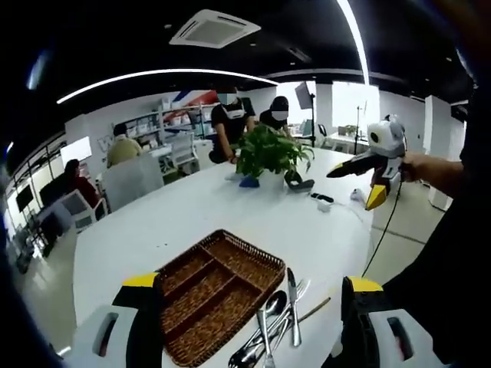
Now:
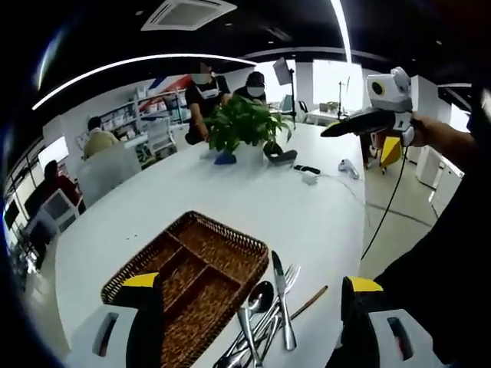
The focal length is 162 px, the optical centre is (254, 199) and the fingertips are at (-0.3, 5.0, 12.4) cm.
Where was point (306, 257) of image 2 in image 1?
[315, 273]
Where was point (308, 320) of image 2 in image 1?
[312, 323]
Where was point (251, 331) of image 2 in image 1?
[266, 329]
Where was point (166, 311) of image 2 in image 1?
[196, 311]
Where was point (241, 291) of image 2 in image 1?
[261, 297]
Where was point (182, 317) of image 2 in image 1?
[208, 316]
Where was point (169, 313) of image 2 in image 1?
[197, 313]
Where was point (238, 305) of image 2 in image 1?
[257, 308]
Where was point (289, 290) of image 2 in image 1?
[299, 299]
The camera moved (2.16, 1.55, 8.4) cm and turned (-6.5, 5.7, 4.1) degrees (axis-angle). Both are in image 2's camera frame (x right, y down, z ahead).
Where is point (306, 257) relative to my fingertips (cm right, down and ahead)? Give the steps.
Same point in image 1: (315, 273)
Lens distortion: too large to triangulate
Depth by eye ≈ 34.1 cm
Right of the camera ≈ 11.9 cm
Down from the camera ≈ 13.3 cm
From the fingertips = (right, down, depth) - fingertips = (11.9, 13.3, 34.1) - (-0.3, 5.0, 12.4) = (12.2, 8.3, 21.7) cm
Is that point where the fingertips would close? no
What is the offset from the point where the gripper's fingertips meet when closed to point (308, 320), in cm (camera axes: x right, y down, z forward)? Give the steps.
Same point in image 1: (312, 323)
Lens distortion: too large to triangulate
Depth by eye ≈ 22.2 cm
Right of the camera ≈ 9.7 cm
Down from the camera ≈ 22.2 cm
From the fingertips = (right, down, depth) - fingertips = (9.7, 22.2, 22.2) - (-0.3, 5.0, 12.4) = (10.0, 17.2, 9.8) cm
Is that point where the fingertips would close? no
